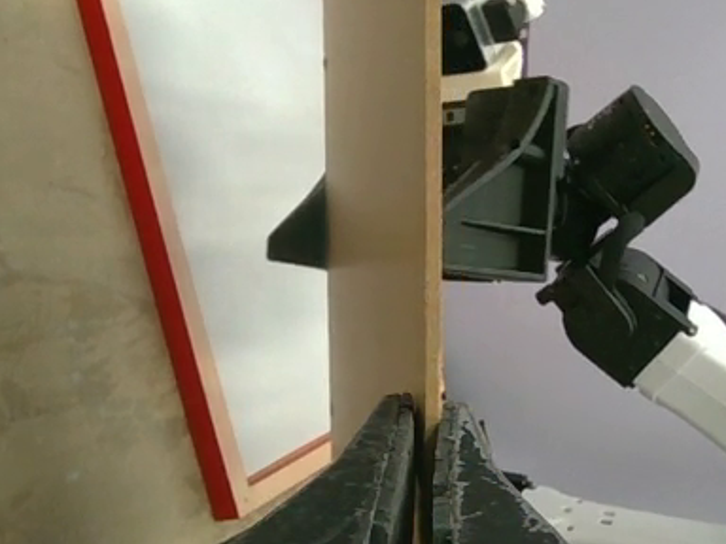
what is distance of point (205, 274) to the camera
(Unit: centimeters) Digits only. 59
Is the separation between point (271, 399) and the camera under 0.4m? no
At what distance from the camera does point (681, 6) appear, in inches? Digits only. 31
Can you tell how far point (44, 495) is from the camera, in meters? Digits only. 0.45
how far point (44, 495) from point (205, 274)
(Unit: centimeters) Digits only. 19
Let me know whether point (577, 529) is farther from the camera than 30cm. yes
